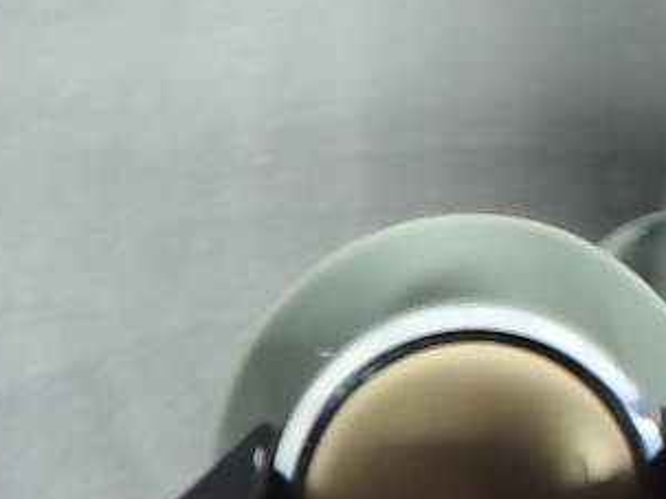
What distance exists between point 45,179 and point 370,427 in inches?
17.10

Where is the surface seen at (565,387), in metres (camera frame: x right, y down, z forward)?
(0.025, 0.015, 0.106)

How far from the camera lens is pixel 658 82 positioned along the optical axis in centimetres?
43.7

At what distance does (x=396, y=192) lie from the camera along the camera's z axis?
461 millimetres

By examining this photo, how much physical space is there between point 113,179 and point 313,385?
0.410 metres

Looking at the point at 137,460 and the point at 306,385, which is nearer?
the point at 306,385

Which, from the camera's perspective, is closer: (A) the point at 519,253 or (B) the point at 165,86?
(A) the point at 519,253

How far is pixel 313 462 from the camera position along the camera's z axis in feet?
0.362

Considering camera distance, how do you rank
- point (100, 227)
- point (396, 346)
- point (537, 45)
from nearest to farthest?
1. point (396, 346)
2. point (537, 45)
3. point (100, 227)

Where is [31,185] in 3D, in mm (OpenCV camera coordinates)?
(-144, -32, 515)

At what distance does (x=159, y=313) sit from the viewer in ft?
1.571

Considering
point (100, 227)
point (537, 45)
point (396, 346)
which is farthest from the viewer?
point (100, 227)

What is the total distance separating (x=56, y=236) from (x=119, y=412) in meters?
0.093

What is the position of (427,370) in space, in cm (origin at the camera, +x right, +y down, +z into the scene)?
(1.0, 1.3, 10.7)

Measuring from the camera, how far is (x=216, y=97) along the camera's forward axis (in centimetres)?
50.0

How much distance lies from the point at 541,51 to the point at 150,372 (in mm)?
232

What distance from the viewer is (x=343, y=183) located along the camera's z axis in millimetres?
470

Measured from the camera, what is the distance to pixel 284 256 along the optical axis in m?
0.469

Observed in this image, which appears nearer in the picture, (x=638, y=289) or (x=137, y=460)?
(x=638, y=289)

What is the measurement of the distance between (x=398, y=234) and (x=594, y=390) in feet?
0.106

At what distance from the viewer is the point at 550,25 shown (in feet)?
1.505

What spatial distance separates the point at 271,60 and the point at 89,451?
0.653ft

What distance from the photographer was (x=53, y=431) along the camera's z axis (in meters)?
0.478
